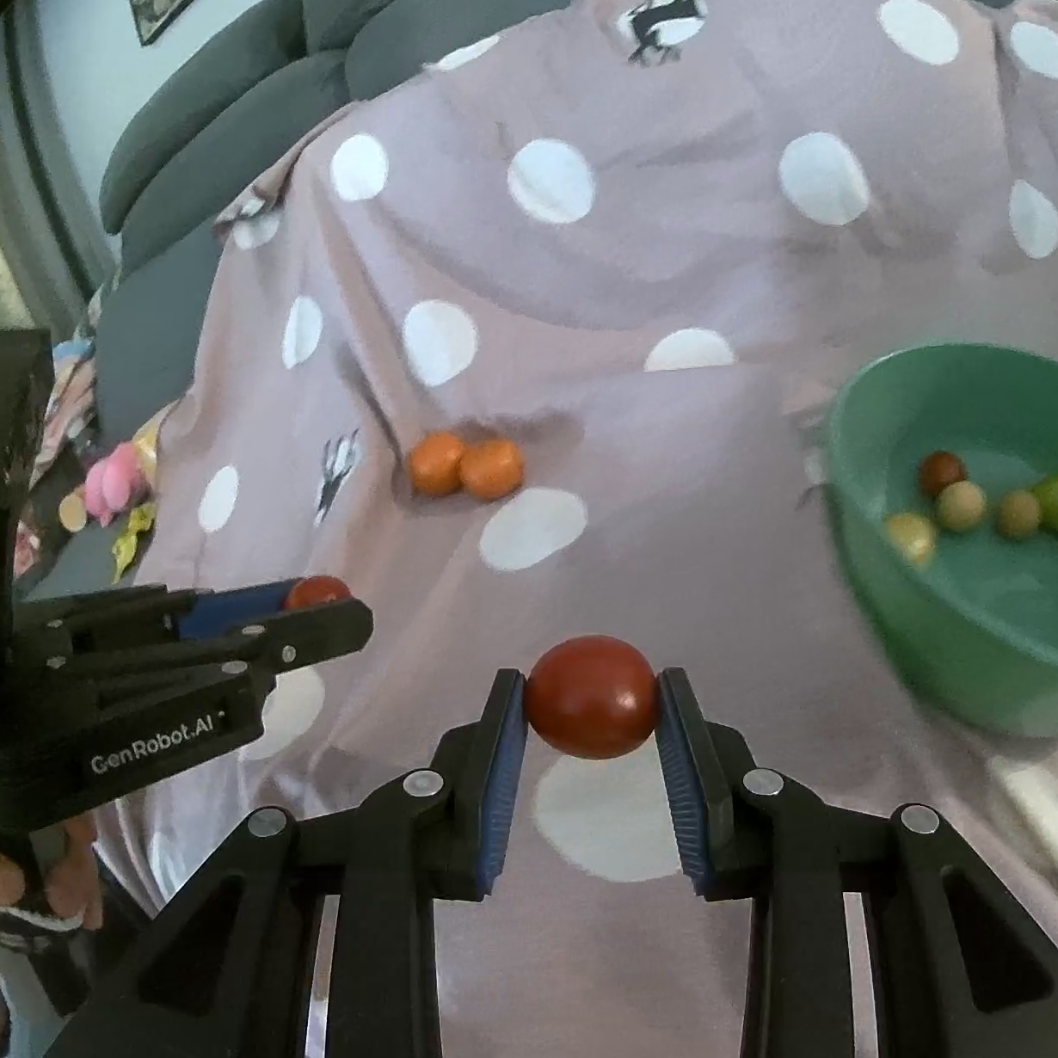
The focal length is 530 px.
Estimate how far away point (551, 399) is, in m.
0.369
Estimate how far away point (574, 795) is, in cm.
16.7
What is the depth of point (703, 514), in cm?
27.4
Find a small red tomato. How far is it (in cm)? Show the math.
Location: (591, 692)
Edge pixels: (590, 636), (590, 759)
Size in pixels = 759 - 636 = 123 px
Actual size ~ 2.8 cm
Depth = focal length * actual size / size in pixels = 530 * 2.8 / 123 = 12.1 cm
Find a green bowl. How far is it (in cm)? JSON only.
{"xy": [997, 630], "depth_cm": 11.3}
